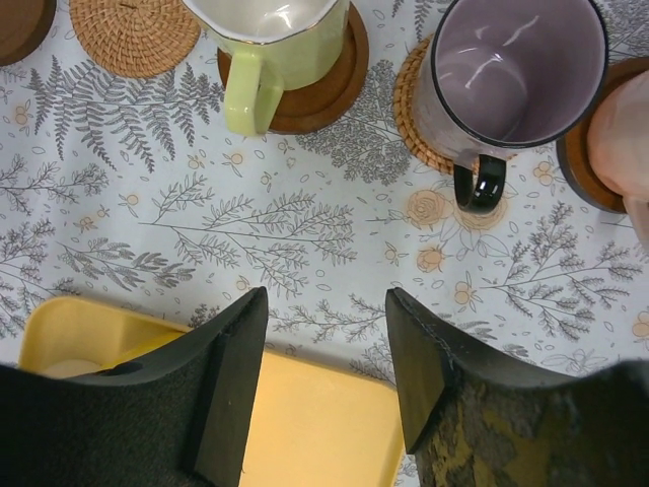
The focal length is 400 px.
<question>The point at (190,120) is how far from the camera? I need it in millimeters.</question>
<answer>I'd say 299 mm.</answer>
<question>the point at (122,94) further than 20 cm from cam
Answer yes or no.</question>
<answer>yes</answer>
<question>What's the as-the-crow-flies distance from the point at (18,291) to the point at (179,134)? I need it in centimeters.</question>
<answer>Straight line: 18.3 cm.</answer>
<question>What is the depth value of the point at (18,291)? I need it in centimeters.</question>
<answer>The depth is 31.6 cm.</answer>
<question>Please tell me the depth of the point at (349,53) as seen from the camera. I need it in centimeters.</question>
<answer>That's 28.1 cm.</answer>
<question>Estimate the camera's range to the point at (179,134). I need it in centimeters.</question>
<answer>The point at (179,134) sits about 30.0 cm away.</answer>
